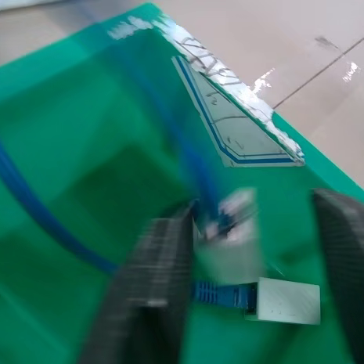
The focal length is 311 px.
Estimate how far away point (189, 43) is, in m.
0.139
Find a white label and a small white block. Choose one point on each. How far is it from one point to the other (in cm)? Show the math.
White label: pixel (234, 125), depth ≈ 14.2 cm
Small white block: pixel (286, 301), depth ≈ 15.8 cm
Gap in the image plane ≈ 9.1 cm
Depth gap = 15.8 - 14.2 = 1.6 cm
Distance = sqrt(gap in the image plane^2 + depth gap^2) = sqrt(9.1^2 + 1.6^2) = 9.2 cm
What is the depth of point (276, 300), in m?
0.158
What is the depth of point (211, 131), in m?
0.151
